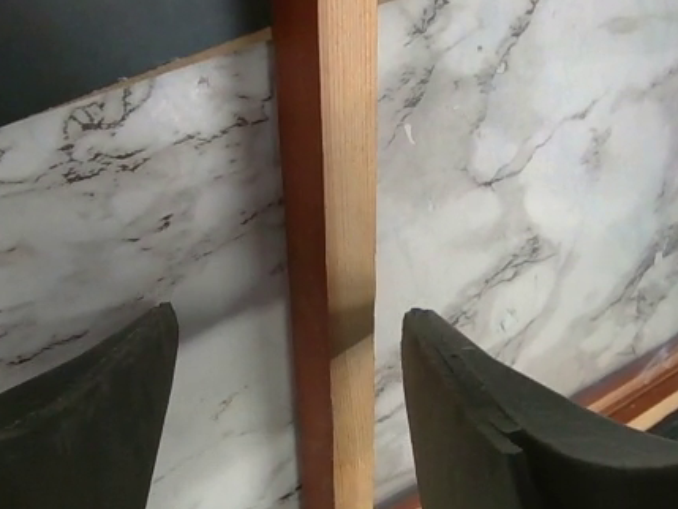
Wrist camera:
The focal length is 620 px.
what depth is point [212, 162] at
Reply in plain English.
=> It's roughly 5.6 inches from the lens.
what depth is point [481, 263] at
Reply in plain English.
=> It's roughly 8.3 inches from the lens.
what depth is point [70, 18] at
Reply in plain English.
=> It's roughly 4.3 inches from the lens.
what depth is point [468, 435] at
Reply in plain English.
=> It's roughly 3.4 inches from the lens.
